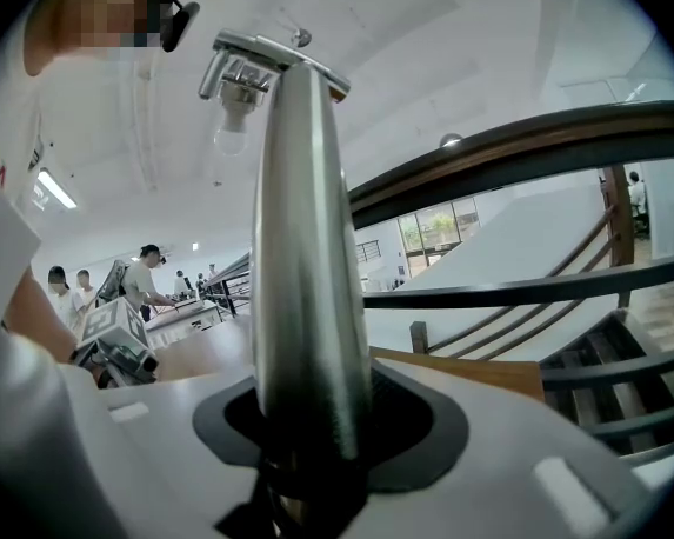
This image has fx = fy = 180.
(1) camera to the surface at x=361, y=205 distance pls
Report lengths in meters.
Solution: 0.321
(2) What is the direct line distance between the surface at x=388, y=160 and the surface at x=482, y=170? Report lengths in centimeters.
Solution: 559.0
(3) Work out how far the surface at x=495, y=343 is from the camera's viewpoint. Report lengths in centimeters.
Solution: 127.0
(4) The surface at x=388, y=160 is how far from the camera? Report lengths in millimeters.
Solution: 4667
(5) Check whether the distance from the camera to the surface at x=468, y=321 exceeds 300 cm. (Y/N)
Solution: N
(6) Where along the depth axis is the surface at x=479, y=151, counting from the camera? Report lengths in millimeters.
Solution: 172
